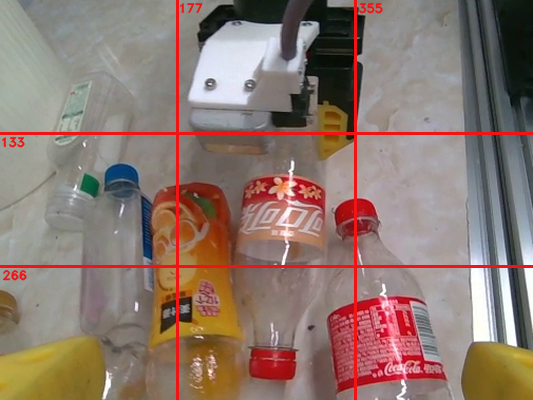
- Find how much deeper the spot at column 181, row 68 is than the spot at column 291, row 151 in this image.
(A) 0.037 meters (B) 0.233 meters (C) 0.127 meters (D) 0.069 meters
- B
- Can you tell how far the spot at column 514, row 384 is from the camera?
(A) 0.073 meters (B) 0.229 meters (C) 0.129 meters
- A
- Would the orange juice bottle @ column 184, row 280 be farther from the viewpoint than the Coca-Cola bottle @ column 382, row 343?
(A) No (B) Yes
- B
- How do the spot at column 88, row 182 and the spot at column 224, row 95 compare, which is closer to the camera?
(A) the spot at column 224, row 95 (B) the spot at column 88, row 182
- A
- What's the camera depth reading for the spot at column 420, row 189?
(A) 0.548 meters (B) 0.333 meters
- B
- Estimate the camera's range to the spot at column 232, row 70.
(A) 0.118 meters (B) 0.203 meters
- B
